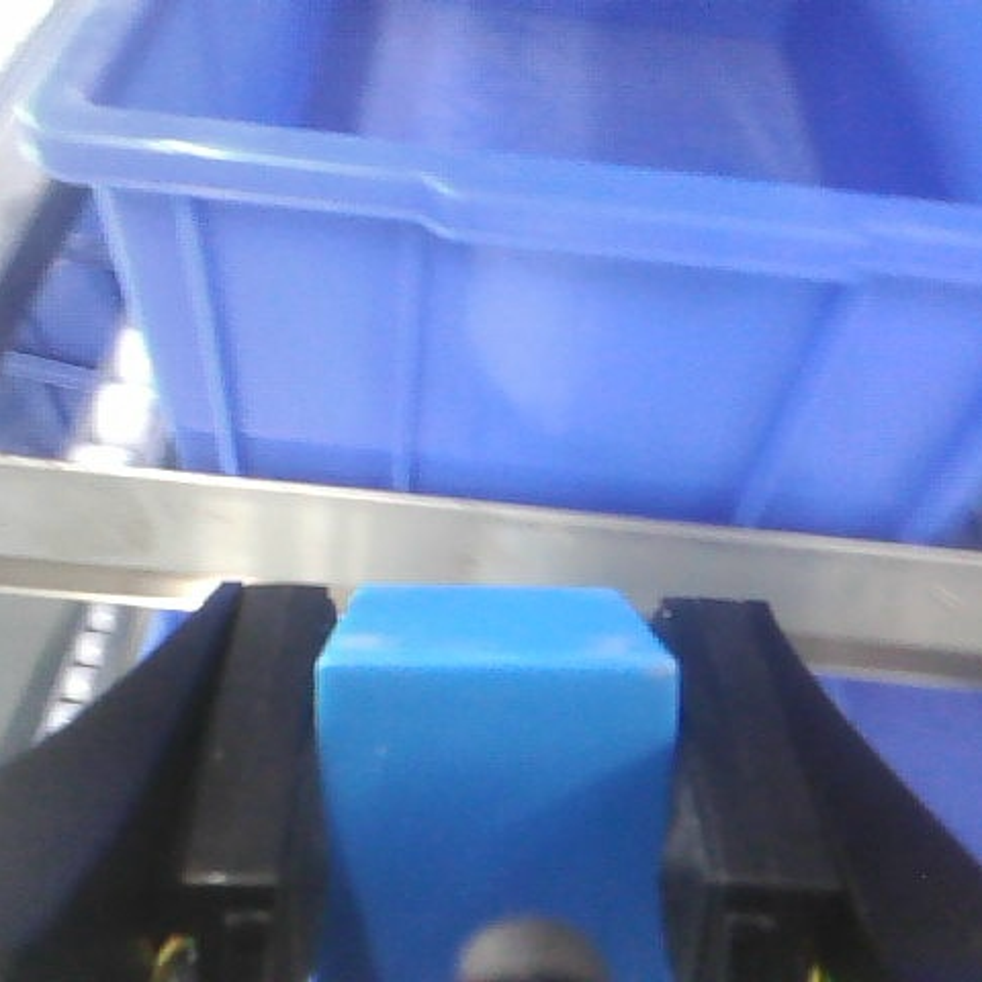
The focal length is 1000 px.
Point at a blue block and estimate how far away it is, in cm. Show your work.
Location: (498, 725)
Opposite edges: (497, 590), (497, 921)
Size in the image = 921 - 590 = 331 px
True size ≈ 3.3 cm
Distance = focal length * true size / size in the image = 1000 * 3.3 / 331 = 10.0 cm
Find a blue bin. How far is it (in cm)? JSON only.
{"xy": [776, 264], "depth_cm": 29.6}
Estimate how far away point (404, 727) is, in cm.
9.5
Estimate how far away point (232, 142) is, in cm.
28.7
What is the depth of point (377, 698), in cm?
9.4
